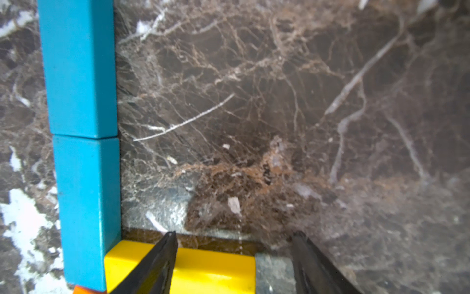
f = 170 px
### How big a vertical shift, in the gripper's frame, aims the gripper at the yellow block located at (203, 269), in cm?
0.7 down

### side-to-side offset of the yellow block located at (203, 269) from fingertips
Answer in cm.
1.6 to the left

